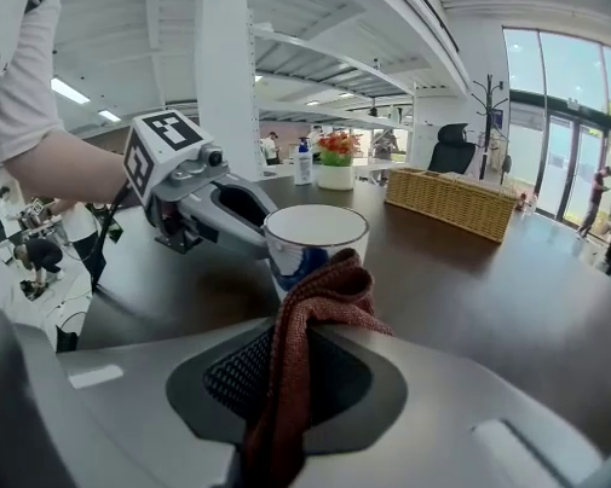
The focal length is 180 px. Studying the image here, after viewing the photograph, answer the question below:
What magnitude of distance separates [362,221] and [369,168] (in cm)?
182.2

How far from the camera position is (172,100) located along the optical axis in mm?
3002

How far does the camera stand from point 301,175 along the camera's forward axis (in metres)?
0.620

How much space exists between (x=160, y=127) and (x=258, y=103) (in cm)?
90.6

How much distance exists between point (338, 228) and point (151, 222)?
0.609 feet

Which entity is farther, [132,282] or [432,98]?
[432,98]

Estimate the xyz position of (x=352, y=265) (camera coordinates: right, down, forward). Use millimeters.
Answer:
(29, 13, 110)

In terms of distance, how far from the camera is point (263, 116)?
1111mm

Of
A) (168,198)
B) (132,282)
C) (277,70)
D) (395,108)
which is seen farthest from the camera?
(395,108)

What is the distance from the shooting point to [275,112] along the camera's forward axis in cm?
97.3

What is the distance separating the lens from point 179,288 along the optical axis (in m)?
0.194

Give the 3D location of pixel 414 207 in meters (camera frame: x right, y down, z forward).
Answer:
(0.269, -0.087, 0.408)

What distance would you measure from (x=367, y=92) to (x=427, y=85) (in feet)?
10.325

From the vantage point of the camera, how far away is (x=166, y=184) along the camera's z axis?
0.137 m

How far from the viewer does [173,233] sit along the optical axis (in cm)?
17.1

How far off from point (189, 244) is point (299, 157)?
1.658ft

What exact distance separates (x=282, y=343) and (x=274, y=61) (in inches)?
65.55

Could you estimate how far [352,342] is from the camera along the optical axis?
0.078 meters

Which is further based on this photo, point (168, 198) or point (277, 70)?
point (277, 70)

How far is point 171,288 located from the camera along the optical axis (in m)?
0.192

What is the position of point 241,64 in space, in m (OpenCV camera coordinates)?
(-0.283, -0.809, 0.572)

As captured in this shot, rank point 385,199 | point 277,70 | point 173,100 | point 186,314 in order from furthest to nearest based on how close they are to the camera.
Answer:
point 173,100 → point 277,70 → point 385,199 → point 186,314

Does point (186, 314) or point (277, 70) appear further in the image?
point (277, 70)
